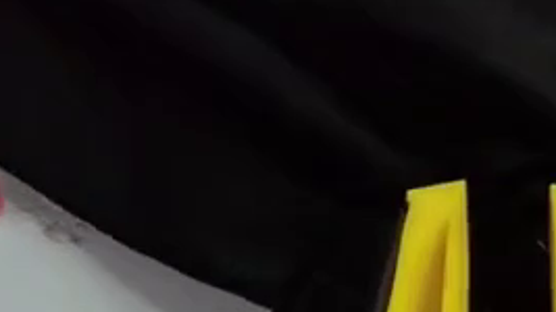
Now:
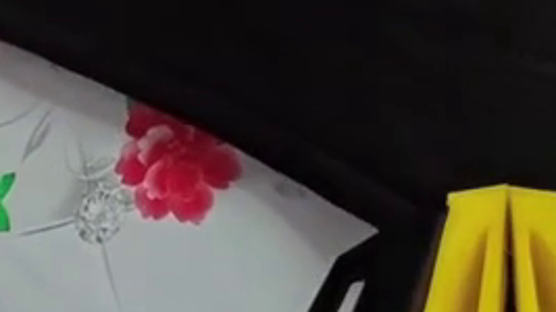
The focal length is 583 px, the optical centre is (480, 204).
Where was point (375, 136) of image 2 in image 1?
[170, 162]
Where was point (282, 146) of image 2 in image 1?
[52, 172]
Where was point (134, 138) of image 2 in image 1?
out of view
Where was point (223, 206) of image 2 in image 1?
out of view
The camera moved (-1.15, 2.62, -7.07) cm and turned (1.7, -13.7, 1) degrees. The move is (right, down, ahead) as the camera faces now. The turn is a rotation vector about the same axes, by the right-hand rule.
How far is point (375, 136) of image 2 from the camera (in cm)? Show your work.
Same point in image 1: (170, 162)
Lens distortion: too large to triangulate
Estimated depth ≈ 28.6 cm
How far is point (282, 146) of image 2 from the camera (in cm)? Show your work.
Same point in image 1: (52, 172)
Lens distortion: too large to triangulate
Estimated depth ≈ 29.2 cm
